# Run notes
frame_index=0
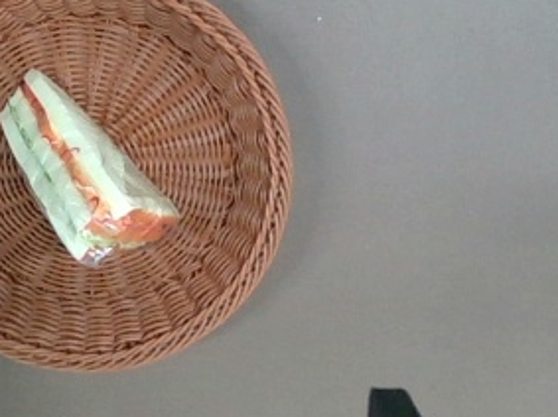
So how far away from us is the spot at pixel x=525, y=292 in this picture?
about 63.4 cm
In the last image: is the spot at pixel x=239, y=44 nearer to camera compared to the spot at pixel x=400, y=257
yes
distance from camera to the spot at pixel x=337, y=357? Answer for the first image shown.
about 63.1 cm
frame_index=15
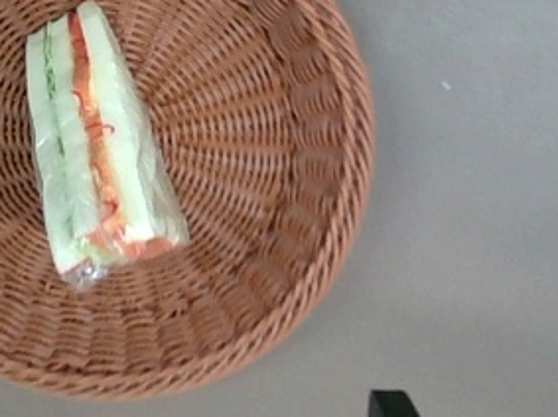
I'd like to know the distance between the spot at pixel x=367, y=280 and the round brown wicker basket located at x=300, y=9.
about 18.7 cm
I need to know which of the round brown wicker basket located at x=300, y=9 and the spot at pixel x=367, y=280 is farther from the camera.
the spot at pixel x=367, y=280
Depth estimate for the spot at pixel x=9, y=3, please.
about 41.6 cm
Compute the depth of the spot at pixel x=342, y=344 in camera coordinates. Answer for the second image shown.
about 50.6 cm
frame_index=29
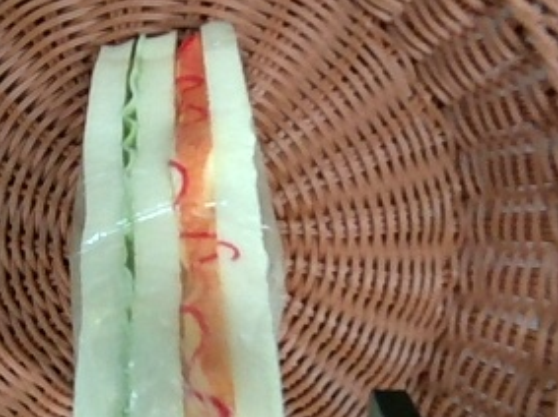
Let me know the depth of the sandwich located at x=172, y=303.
about 19.2 cm
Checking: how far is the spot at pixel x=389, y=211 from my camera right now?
about 28.1 cm
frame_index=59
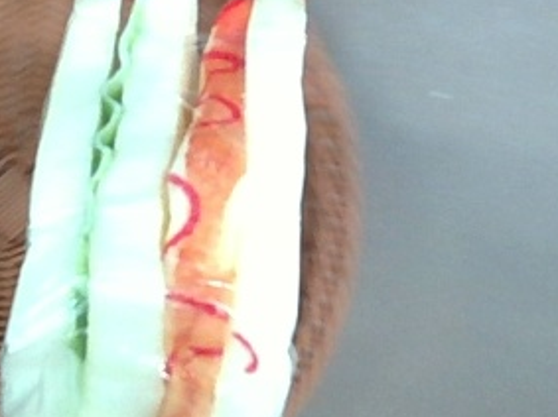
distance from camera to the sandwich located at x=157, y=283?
about 11.9 cm
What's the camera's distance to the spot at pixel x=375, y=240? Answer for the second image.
about 48.7 cm
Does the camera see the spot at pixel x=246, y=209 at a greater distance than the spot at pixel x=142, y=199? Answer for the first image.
yes
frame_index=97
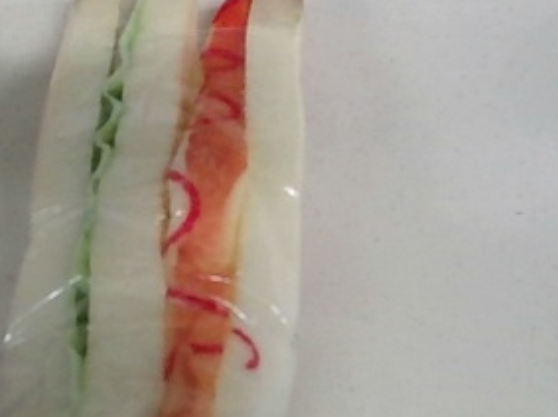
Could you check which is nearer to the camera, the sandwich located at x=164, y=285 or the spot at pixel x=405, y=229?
the sandwich located at x=164, y=285
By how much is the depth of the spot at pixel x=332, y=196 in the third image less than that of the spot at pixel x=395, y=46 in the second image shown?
17.7 cm
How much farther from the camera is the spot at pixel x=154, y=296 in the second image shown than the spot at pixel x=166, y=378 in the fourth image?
35.8 cm
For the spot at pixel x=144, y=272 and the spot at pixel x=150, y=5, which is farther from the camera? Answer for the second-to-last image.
the spot at pixel x=150, y=5
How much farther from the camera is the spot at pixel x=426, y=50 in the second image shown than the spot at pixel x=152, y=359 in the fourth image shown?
34.2 cm
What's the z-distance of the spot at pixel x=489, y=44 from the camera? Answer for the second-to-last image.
about 36.1 cm
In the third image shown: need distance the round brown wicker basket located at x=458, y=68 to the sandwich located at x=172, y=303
about 13.5 cm
